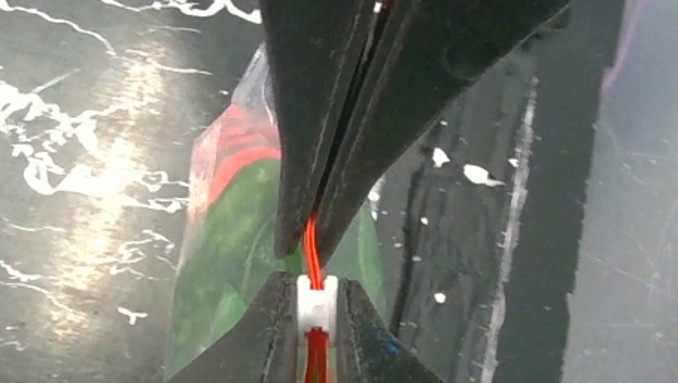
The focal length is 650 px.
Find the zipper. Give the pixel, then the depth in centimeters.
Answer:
(310, 257), 14.4 centimeters

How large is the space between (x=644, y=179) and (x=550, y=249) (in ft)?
0.326

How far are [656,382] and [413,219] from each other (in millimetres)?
209

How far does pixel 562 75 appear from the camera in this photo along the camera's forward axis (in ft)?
1.595

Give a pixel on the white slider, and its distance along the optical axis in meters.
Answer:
[318,303], 0.131 meters

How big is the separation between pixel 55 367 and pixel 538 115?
0.363 meters

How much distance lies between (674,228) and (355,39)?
1.500ft

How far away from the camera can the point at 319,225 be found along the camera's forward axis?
0.476ft

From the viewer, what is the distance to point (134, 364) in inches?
14.69

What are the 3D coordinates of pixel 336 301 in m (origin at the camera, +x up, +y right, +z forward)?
(-0.023, -0.001, 0.132)

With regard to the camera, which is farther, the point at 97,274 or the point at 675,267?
the point at 675,267

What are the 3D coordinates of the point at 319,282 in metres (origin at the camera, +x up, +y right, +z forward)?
(-0.020, -0.004, 0.139)

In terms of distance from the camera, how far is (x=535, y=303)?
442 mm

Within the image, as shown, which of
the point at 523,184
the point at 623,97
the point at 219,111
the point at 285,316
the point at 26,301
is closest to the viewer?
the point at 285,316

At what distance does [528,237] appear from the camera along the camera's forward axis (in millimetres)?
451

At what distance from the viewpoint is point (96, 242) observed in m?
0.382

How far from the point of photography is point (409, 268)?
0.432 metres

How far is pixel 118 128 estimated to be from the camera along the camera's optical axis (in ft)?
1.313
